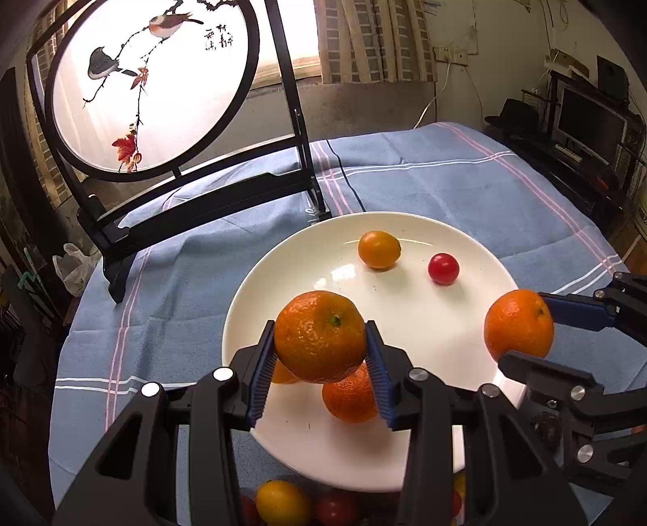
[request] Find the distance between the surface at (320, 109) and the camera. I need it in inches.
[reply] ~33.6in
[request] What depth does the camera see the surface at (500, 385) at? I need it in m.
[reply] ~0.135m
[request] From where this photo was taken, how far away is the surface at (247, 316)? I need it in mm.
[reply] ~209mm
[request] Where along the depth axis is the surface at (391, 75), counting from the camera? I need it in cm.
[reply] ~63.9cm
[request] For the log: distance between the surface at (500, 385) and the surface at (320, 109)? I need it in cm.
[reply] ~102.2cm
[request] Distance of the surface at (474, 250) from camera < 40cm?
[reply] yes
